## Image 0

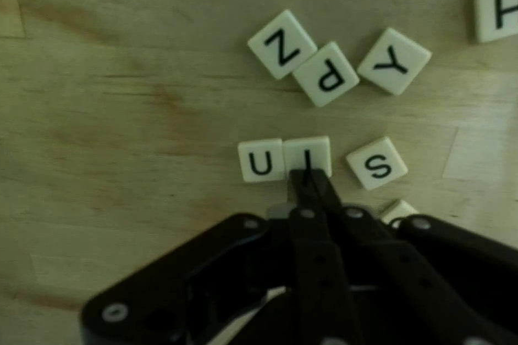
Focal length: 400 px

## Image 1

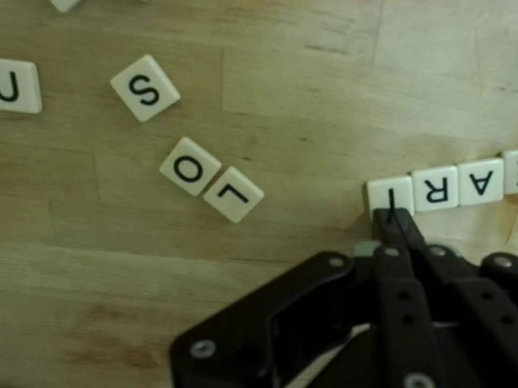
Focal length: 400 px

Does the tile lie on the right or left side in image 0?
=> right
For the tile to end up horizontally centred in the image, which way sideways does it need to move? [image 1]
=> right
